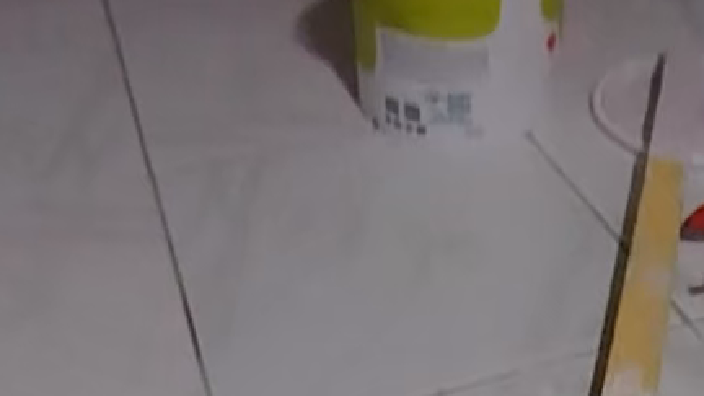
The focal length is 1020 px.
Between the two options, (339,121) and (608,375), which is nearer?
(608,375)

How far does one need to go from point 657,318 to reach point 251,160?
359mm

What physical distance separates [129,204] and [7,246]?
9.8cm

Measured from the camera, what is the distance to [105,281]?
760 mm

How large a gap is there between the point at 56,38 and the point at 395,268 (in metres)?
0.542

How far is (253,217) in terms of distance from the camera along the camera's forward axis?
0.816 metres

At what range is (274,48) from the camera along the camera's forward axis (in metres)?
1.124

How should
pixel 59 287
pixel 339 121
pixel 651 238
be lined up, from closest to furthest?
pixel 651 238 → pixel 59 287 → pixel 339 121

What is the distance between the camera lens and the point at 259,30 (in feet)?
3.849

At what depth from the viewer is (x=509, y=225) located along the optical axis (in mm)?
728

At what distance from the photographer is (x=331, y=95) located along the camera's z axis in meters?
0.970

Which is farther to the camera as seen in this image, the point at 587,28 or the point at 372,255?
the point at 587,28

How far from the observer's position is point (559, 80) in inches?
35.40

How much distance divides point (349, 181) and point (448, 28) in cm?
16.5

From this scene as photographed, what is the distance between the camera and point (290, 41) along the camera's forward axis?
1088mm

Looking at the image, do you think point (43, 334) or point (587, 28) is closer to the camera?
point (43, 334)

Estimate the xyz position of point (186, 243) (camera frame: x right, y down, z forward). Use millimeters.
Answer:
(-131, 36, 837)

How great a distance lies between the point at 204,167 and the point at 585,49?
0.360 meters

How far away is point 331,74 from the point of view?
0.972 m

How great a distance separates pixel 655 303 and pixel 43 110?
583 millimetres

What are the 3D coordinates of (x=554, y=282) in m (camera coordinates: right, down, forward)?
(0.148, 0.062, 0.742)

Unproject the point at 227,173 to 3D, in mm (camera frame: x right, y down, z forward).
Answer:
(-101, -20, 844)

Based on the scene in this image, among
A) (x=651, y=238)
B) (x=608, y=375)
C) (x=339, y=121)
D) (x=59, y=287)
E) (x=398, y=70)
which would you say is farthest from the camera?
(x=339, y=121)
